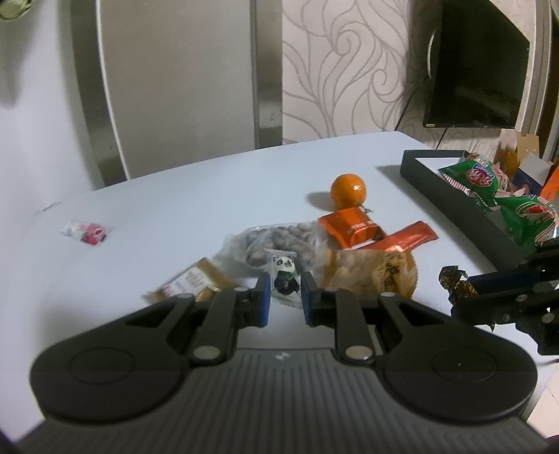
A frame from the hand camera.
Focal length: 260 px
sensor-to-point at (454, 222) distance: 29 cm.
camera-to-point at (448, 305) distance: 20 cm.
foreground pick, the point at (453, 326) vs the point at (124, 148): The point at (453, 326).
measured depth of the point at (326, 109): 61 cm.
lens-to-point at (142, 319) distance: 8 cm.
